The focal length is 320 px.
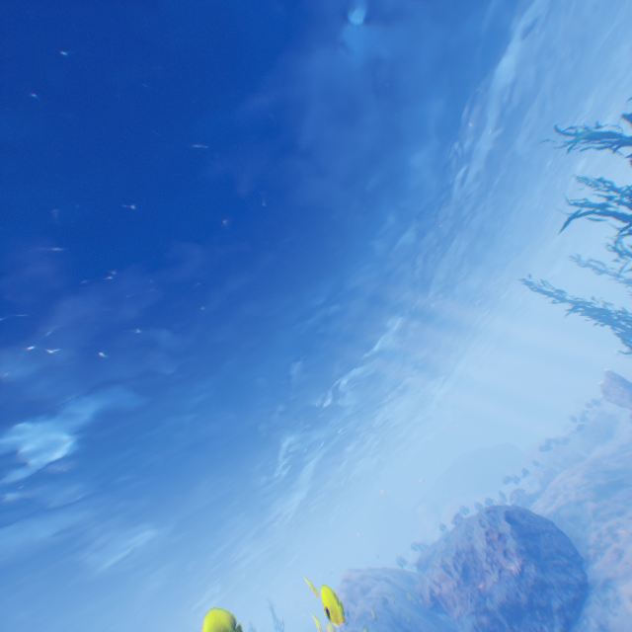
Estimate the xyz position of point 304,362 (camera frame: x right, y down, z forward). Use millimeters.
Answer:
(-571, 2358, 15883)

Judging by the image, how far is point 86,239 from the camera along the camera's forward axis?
6.92 metres

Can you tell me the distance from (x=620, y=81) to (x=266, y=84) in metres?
27.7

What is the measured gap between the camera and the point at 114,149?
6.34 m

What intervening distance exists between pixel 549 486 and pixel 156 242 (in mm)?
20552

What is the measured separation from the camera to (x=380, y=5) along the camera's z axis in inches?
319

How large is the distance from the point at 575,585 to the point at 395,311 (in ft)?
43.5

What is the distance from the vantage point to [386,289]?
55.7 ft

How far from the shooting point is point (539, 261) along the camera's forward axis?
36.7 m

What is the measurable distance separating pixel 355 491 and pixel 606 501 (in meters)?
39.6

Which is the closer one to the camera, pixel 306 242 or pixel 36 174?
pixel 36 174

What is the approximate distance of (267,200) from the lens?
9.23m

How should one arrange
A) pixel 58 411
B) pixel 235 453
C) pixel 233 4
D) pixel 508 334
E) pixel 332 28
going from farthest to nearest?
pixel 508 334 > pixel 235 453 > pixel 58 411 > pixel 332 28 > pixel 233 4

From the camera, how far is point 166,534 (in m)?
16.9

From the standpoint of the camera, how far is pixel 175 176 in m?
7.32

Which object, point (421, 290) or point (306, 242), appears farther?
point (421, 290)

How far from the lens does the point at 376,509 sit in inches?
2103

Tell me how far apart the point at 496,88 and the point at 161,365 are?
1688 centimetres

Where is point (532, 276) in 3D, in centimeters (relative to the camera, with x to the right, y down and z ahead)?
(2671, -493, 3894)

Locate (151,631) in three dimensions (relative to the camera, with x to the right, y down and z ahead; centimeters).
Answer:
(-1261, 2420, 2423)

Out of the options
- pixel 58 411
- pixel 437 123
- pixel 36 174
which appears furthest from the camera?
pixel 437 123

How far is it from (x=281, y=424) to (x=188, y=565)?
12.9 meters

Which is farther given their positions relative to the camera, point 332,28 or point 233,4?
point 332,28
